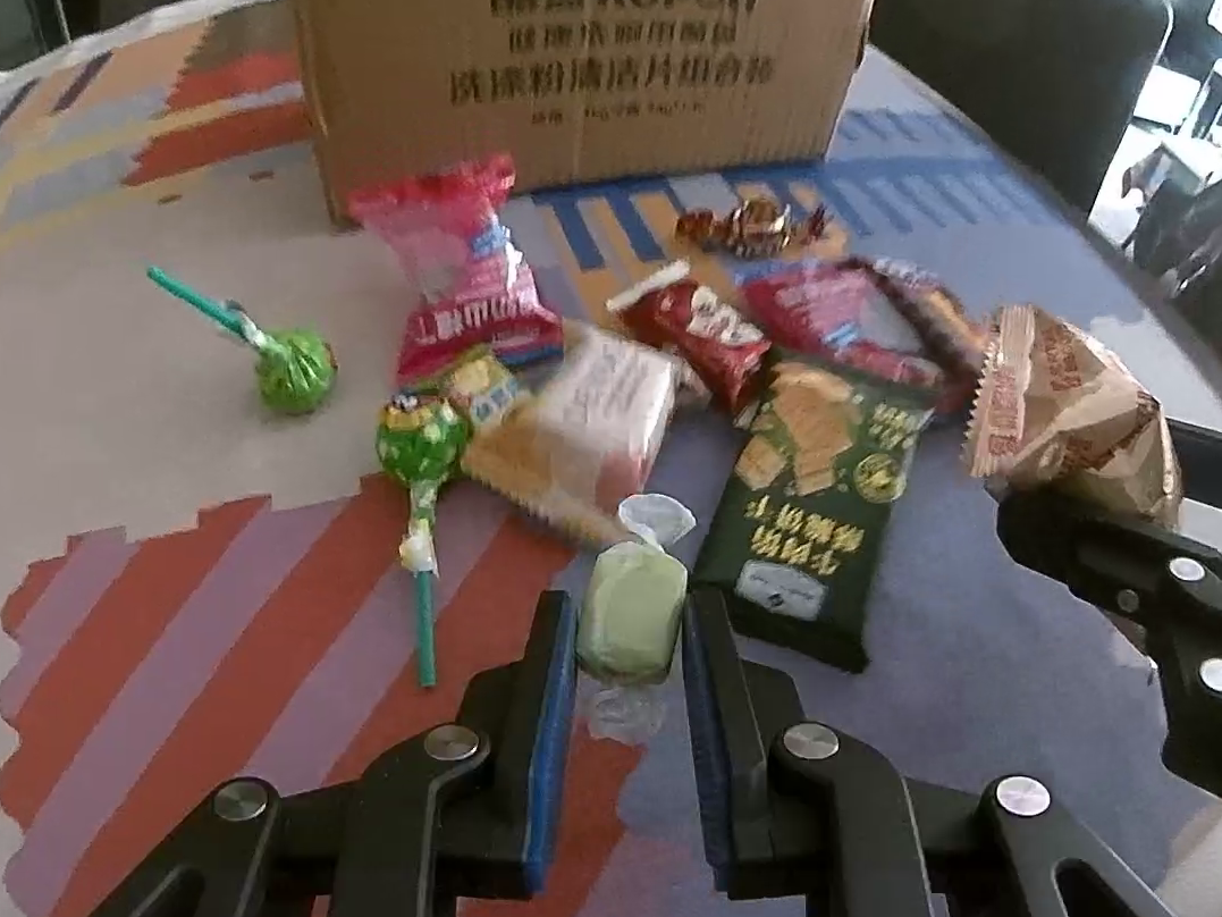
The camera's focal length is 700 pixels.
- will need to grip the pale green wrapped candy, how wide is it
Reply in plain English.
- Around 1.7 centimeters across.
- Checking: how far is the tabletop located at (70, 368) from my camera right now? Reply in plain English.
- Looks like 19.6 centimeters.
